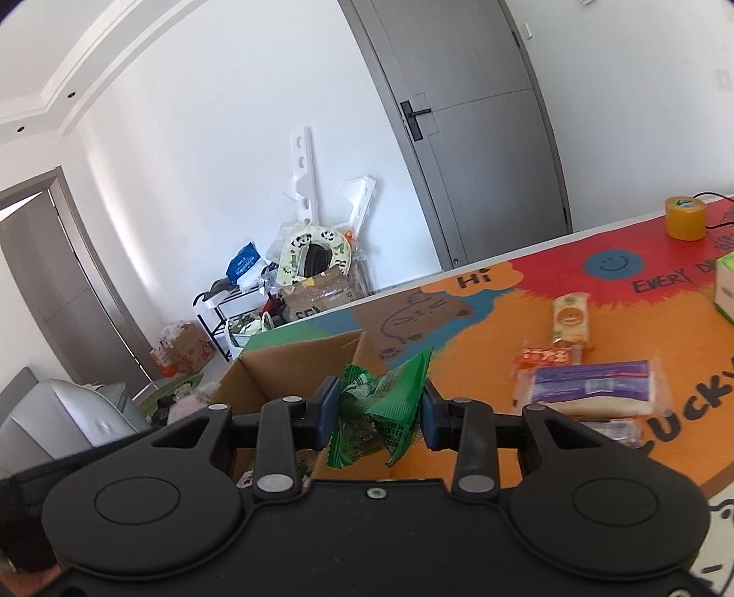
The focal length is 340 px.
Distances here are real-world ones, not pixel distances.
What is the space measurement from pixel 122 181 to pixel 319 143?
1.53 metres

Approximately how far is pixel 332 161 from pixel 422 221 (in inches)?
23.50

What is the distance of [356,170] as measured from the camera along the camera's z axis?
69.56 inches

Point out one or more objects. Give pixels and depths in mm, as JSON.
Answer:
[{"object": "green packet", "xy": [383, 408], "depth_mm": 118}]

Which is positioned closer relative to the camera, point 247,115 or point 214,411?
point 214,411

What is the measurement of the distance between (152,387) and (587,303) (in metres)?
2.98

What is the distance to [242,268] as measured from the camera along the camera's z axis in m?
1.99

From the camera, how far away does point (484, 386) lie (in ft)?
1.04

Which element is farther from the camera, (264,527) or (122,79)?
(122,79)

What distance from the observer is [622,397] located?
0.20m

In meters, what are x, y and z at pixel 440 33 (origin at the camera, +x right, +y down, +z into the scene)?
(0.334, -1.412, 1.366)

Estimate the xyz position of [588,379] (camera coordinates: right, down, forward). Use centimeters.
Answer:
(16.5, 5.9, 22.7)

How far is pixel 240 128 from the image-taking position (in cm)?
168.3

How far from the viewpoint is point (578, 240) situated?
0.48m

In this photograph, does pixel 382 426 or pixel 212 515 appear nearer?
pixel 212 515

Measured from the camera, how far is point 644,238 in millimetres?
410

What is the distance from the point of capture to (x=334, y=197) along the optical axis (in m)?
1.84

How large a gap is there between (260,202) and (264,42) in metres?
0.97
